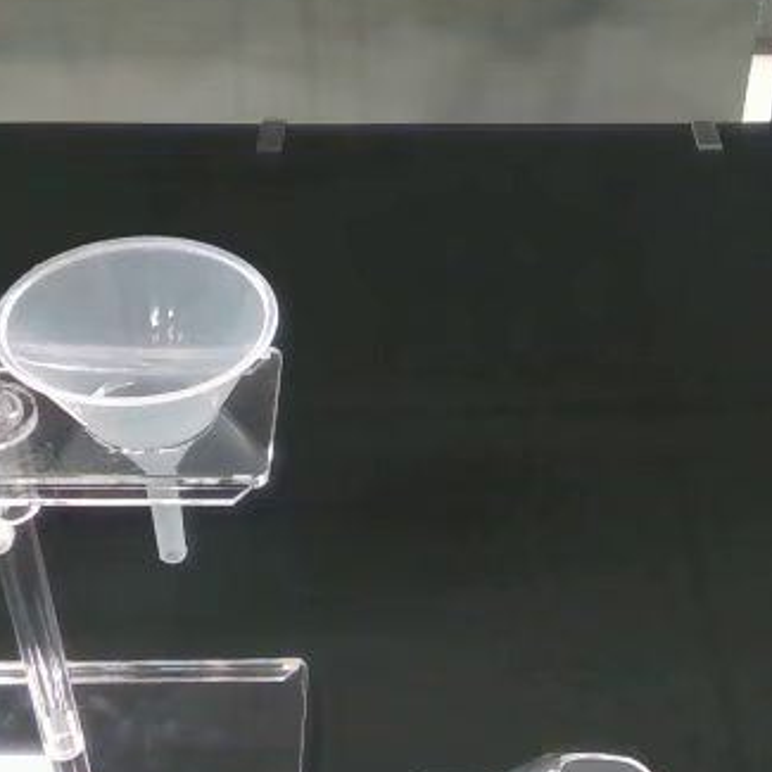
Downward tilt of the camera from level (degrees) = 37 degrees
